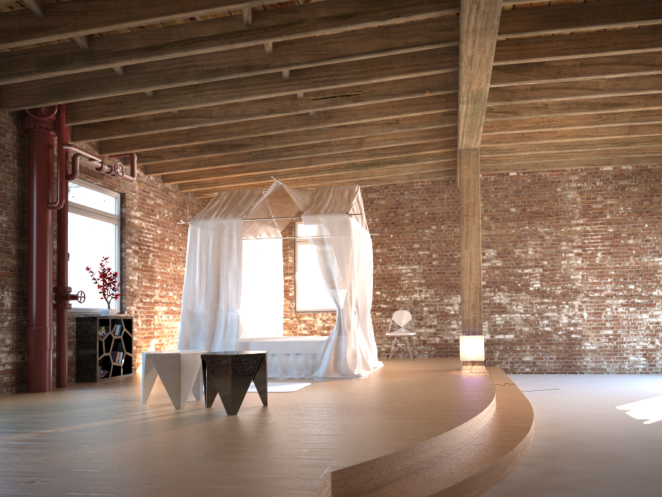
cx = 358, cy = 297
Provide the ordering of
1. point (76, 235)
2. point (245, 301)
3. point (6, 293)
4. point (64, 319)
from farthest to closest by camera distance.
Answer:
point (245, 301)
point (76, 235)
point (64, 319)
point (6, 293)

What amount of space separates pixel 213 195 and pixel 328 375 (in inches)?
205

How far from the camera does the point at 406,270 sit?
10763 millimetres

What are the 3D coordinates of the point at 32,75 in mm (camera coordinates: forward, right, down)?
(5471, -3151, -2133)

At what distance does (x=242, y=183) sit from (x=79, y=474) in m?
7.74

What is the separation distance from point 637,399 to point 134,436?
5.94 m

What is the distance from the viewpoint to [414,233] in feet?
35.3

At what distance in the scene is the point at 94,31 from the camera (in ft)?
15.6

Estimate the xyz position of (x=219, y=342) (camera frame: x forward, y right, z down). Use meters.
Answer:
(7.52, -1.84, 0.58)

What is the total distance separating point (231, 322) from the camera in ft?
24.7

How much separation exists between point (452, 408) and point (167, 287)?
6.50 m

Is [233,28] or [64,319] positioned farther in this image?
[64,319]

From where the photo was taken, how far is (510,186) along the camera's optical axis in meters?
10.5

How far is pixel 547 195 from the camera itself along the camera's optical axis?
10.4 m

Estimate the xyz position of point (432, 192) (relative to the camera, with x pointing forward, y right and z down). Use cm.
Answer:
(1073, 136, -198)

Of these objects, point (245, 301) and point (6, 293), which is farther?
point (245, 301)

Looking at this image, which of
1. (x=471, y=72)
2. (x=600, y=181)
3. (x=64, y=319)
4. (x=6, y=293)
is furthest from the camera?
(x=600, y=181)

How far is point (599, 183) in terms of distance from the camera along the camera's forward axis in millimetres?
10241

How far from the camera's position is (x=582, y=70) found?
6334 mm

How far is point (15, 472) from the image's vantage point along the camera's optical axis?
9.71ft

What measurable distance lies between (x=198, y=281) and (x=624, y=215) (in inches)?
292

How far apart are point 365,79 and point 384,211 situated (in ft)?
15.7

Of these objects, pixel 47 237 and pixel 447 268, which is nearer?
pixel 47 237
